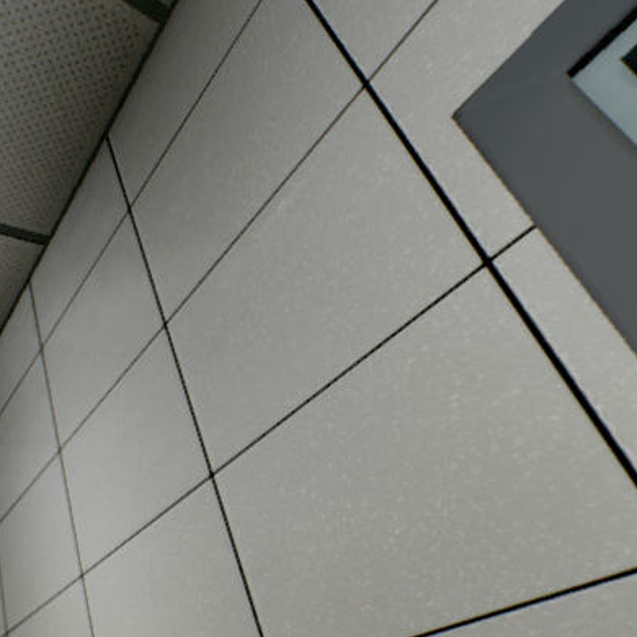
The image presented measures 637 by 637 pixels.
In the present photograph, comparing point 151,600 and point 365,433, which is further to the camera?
point 151,600

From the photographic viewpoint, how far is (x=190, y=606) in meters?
1.25

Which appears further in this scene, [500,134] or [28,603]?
[28,603]

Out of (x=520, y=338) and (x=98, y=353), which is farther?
(x=98, y=353)

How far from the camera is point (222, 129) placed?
147cm

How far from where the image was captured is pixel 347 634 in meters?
0.95

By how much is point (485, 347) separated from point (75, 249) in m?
1.69

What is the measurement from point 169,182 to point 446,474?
120 centimetres

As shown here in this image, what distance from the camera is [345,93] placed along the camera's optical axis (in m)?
1.20

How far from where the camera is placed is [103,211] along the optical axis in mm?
1890

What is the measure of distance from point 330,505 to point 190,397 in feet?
1.79

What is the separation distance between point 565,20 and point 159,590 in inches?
59.5

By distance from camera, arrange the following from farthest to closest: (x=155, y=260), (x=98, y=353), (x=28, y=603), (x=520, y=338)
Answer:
(x=28, y=603)
(x=98, y=353)
(x=155, y=260)
(x=520, y=338)

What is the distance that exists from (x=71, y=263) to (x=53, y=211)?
234mm

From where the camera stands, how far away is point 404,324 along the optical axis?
998mm

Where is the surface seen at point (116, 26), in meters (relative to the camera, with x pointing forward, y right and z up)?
(1.69, -0.63, 0.89)

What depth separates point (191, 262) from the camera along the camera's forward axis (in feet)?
4.84

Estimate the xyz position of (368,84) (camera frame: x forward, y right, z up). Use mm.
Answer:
(1158, 92, 465)

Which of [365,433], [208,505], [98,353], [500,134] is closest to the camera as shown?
[500,134]

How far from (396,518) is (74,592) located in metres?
1.38

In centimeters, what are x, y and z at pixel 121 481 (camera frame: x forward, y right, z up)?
(155, -63, -52)

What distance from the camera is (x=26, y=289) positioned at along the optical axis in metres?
2.32

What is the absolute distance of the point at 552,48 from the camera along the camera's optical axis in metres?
0.90
